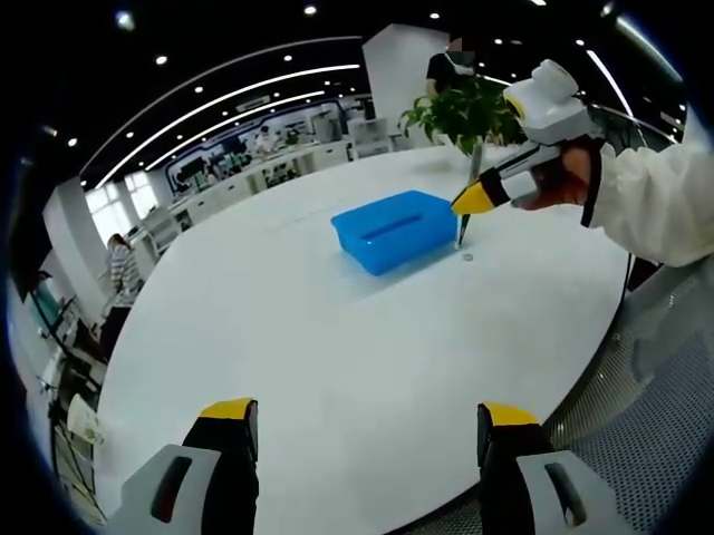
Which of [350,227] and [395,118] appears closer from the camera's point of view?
[350,227]

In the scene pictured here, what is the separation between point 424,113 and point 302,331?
72.0 cm

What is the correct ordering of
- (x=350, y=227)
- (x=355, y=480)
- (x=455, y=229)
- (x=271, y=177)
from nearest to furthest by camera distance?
(x=355, y=480), (x=455, y=229), (x=350, y=227), (x=271, y=177)

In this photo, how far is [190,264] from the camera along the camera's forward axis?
48.8 cm

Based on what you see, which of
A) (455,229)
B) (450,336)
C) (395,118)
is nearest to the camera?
(450,336)

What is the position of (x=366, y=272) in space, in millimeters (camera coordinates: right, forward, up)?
(-6, 317, 23)

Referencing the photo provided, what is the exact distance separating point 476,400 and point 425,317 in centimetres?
10.4

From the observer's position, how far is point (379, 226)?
390mm

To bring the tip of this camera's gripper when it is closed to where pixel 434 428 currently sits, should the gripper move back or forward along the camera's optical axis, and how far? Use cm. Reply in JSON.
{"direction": "forward", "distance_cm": 3.9}

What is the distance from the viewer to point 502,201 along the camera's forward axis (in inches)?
7.39

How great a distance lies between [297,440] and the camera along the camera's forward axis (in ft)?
0.526

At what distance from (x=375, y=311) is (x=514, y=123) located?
701mm

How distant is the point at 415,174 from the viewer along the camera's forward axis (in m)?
0.665

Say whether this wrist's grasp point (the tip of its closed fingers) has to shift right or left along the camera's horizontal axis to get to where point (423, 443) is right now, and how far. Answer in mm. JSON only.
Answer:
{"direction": "right", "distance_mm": 36}

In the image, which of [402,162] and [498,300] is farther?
[402,162]

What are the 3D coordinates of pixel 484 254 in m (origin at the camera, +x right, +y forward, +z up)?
(0.161, 0.304, 0.050)

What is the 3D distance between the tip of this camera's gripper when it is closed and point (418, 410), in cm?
7.4

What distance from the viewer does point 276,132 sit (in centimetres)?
407.4

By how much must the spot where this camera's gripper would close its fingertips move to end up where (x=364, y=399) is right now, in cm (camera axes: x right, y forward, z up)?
(-0.9, 6.8, -3.4)

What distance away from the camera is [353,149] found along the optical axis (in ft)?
7.946

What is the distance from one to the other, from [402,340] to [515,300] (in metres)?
0.140

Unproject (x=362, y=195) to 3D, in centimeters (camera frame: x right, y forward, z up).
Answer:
(-2.3, 57.0, 24.2)

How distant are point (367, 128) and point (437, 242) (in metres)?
2.753

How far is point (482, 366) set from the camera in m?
0.186

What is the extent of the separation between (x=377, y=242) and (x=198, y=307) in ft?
1.075

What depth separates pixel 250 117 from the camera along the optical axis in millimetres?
3711

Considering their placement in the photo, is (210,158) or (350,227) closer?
(350,227)
